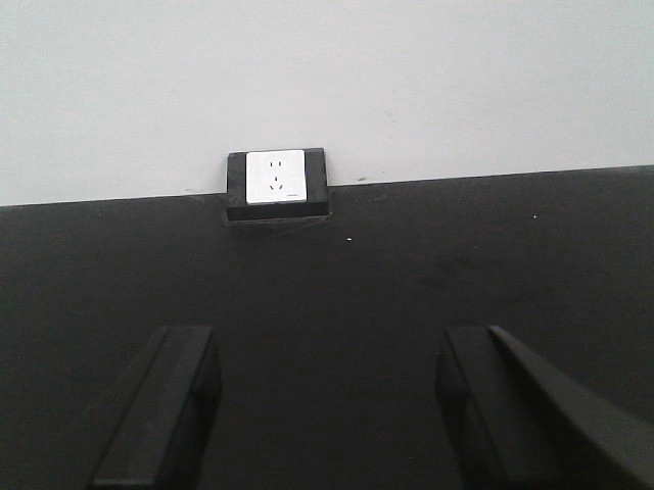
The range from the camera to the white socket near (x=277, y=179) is 729 mm.
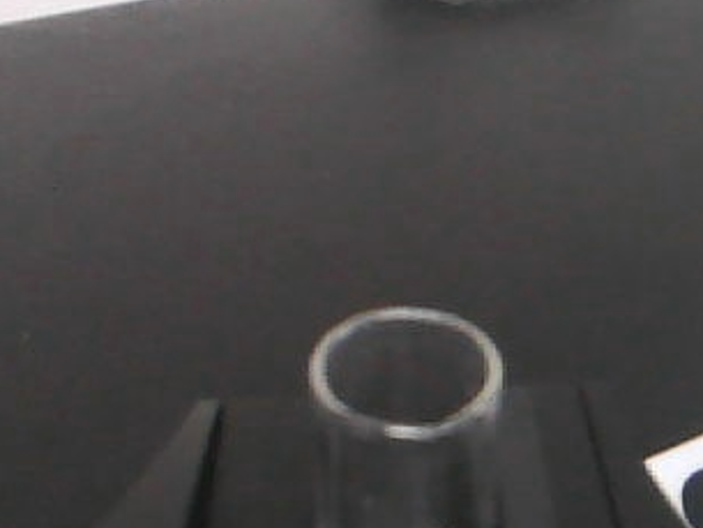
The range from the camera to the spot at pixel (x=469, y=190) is 476 mm.
